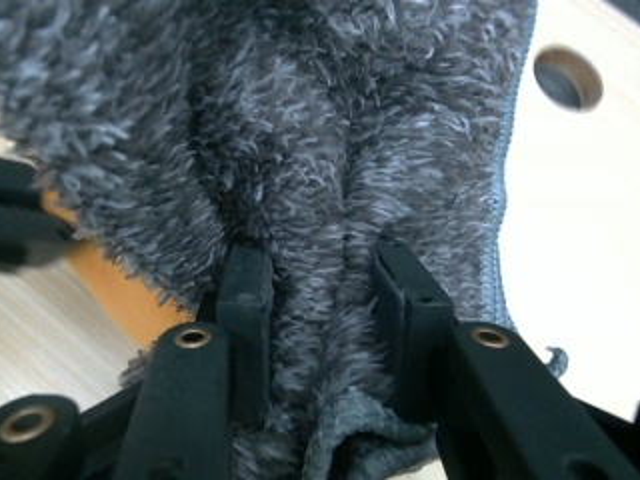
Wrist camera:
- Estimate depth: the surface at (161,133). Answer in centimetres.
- 7.1 cm
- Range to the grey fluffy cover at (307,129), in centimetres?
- 9.2 cm
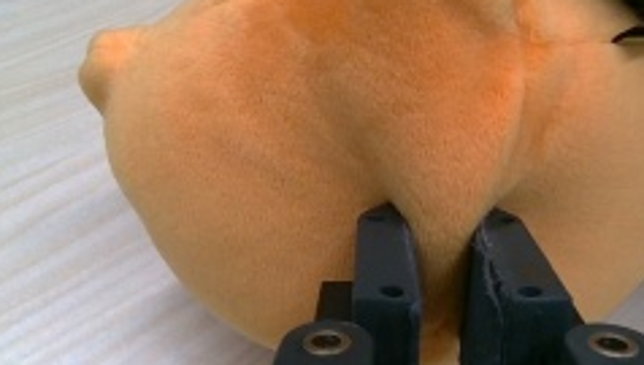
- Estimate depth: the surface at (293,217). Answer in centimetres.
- 10.2 cm
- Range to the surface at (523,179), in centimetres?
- 9.8 cm
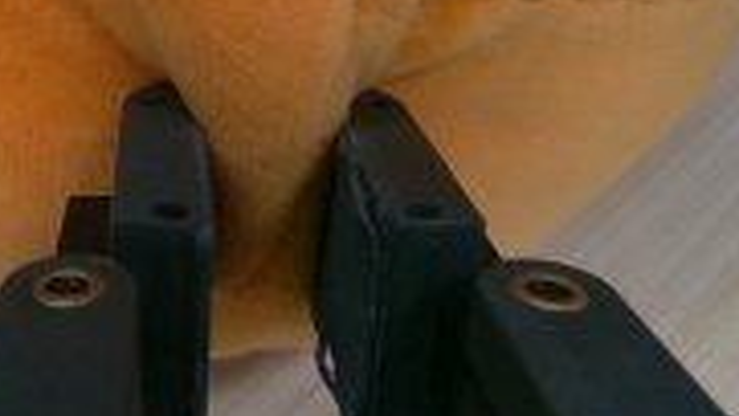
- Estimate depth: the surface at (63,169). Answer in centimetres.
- 9.9 cm
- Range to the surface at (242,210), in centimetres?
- 9.5 cm
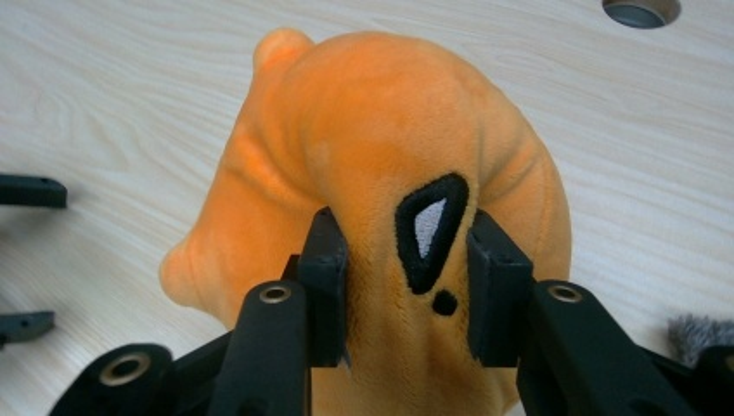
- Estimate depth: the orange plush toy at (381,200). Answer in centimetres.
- 8.1 cm
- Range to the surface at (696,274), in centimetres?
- 18.4 cm
